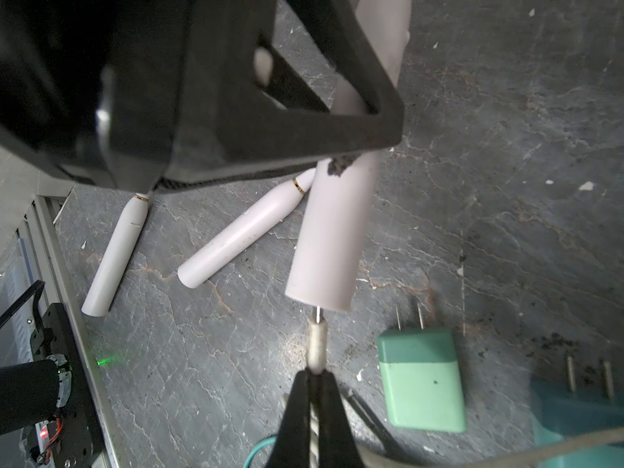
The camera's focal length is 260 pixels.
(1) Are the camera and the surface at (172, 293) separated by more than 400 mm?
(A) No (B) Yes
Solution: (A) No
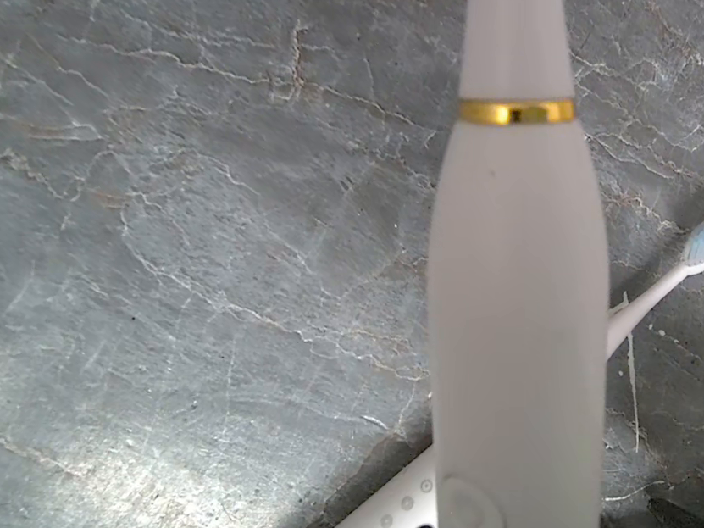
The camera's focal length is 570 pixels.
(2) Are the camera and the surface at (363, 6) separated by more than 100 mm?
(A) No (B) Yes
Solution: (B) Yes
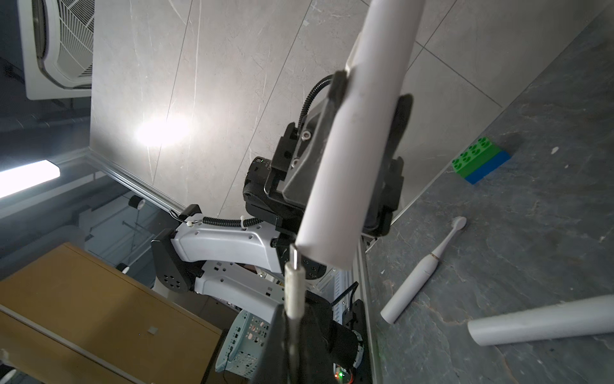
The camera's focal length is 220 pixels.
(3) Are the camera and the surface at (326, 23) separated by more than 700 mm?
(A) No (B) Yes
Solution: (A) No
